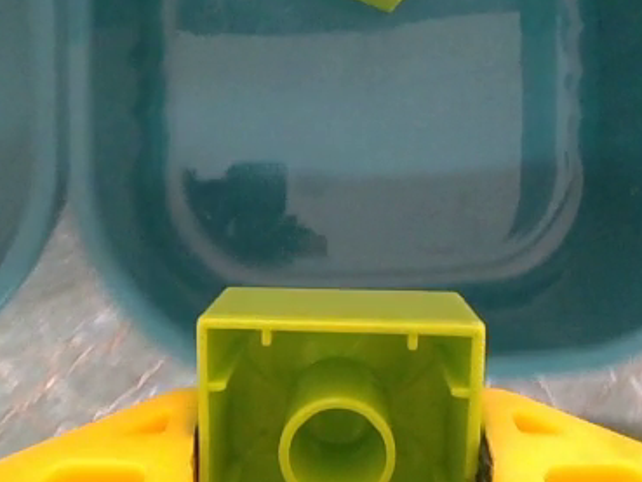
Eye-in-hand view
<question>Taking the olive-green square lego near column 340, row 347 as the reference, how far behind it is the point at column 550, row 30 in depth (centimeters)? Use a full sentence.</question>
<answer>Seen from the camera, the point at column 550, row 30 lies further off than the olive-green square lego near column 340, row 347 by about 13.6 centimeters.</answer>
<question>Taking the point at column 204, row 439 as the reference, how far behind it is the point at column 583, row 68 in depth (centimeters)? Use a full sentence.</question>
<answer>Seen from the camera, the point at column 583, row 68 lies further off than the point at column 204, row 439 by about 14.1 centimeters.</answer>
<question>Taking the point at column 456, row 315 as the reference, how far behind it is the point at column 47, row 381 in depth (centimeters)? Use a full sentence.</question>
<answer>Seen from the camera, the point at column 47, row 381 lies further off than the point at column 456, row 315 by about 13.1 centimeters.</answer>
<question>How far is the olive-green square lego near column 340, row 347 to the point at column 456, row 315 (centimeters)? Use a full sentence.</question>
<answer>A straight line from the olive-green square lego near column 340, row 347 to the point at column 456, row 315 would be 1.5 centimeters long.</answer>
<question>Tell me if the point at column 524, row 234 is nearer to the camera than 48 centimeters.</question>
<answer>Yes.</answer>
